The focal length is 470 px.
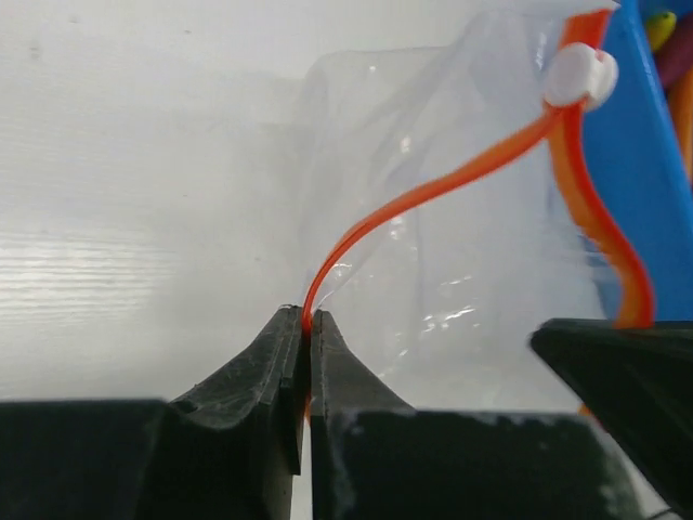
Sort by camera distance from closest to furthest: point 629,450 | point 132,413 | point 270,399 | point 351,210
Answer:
1. point 132,413
2. point 270,399
3. point 629,450
4. point 351,210

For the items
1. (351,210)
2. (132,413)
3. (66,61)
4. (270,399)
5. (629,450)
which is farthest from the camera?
(351,210)

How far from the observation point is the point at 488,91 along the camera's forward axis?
531 mm

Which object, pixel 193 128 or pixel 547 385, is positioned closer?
pixel 193 128

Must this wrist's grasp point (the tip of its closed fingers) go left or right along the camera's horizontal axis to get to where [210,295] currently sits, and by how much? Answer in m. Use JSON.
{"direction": "left", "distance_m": 0.085}

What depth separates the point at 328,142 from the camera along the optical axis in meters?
0.405

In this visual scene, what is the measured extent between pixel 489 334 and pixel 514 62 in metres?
0.324

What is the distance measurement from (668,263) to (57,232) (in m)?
0.565

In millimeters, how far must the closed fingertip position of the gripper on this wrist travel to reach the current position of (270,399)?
71

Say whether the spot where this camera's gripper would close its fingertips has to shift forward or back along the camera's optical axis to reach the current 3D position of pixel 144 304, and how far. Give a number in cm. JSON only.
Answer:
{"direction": "forward", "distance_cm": 15.8}

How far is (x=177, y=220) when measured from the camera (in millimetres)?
326

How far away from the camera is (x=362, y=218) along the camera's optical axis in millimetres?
412

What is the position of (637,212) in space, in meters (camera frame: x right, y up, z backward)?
(0.316, 0.051, -0.524)

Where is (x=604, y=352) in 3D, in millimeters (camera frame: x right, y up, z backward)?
(101, -36, -187)

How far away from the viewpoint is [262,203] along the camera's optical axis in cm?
36.3

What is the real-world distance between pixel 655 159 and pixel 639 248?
0.319 feet

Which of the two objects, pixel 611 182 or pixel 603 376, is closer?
pixel 603 376

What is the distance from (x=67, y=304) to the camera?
0.282 metres

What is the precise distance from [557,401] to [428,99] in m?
0.349

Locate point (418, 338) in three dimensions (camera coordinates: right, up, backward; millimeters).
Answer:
(64, -71, -427)

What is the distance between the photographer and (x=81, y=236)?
29.2 cm

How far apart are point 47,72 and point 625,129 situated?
0.540 meters

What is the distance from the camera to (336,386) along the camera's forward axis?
0.279 feet

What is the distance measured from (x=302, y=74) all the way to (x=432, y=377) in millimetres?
291

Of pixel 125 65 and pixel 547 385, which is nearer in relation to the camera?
pixel 125 65

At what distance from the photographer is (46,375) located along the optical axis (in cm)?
27.1

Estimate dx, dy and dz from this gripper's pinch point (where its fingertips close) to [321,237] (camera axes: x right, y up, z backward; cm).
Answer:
(-0.9, 3.6, -23.8)
